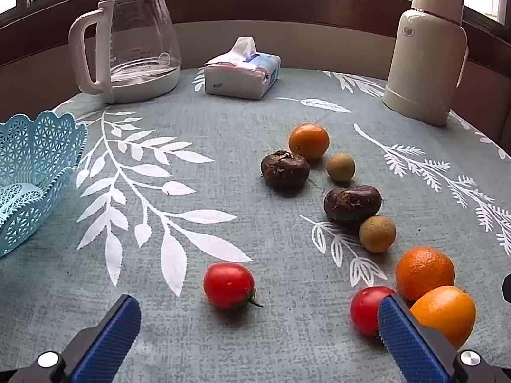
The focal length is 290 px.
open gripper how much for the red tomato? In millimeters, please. 27 millimeters
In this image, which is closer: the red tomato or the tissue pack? Going with the red tomato.
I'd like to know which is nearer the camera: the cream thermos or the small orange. The nearer one is the small orange.
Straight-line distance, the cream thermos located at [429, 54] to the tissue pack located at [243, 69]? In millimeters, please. Around 290 millimeters, point to point.
